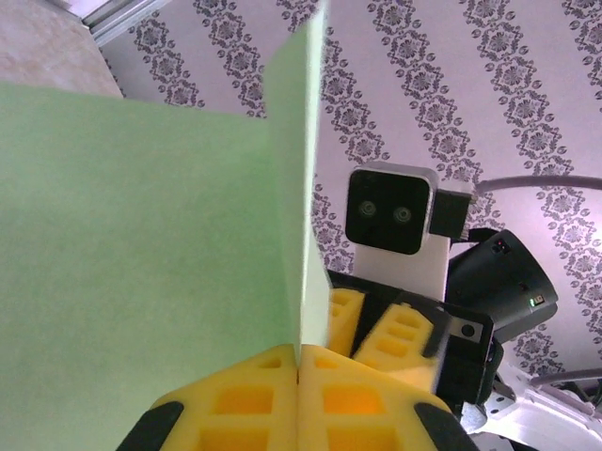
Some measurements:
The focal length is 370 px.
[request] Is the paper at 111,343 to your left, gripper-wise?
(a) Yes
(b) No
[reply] a
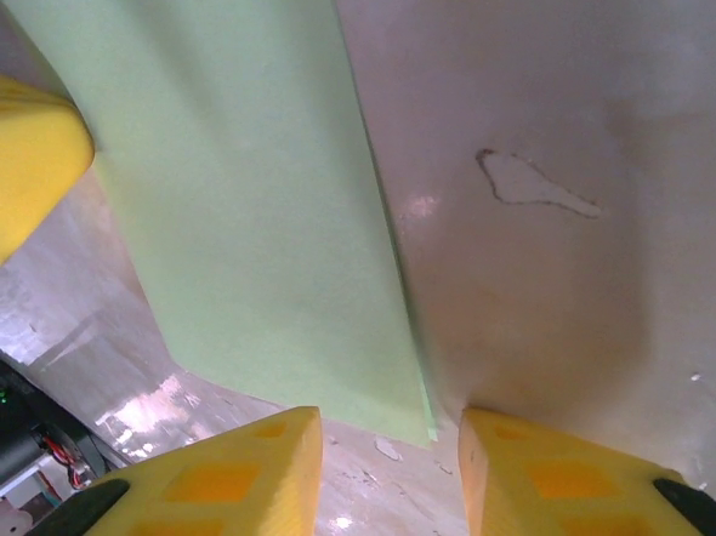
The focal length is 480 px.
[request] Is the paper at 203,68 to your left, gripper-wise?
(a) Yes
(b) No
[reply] a
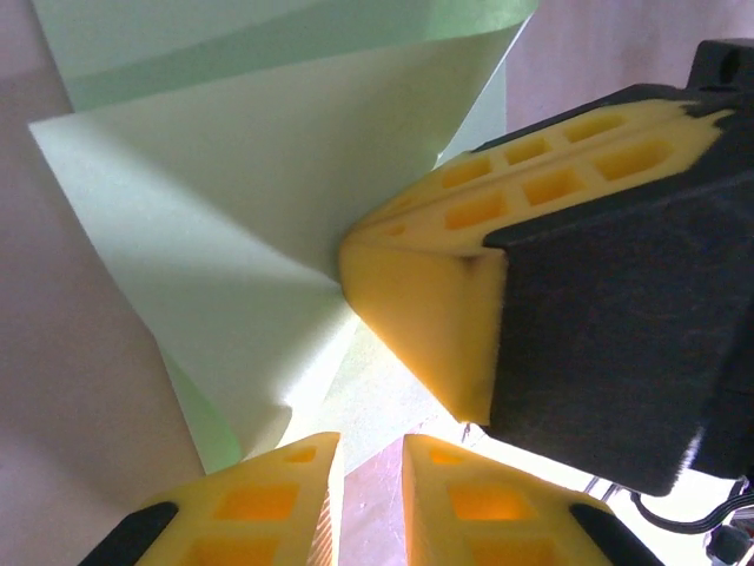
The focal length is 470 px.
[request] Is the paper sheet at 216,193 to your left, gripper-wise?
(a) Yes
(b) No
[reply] a
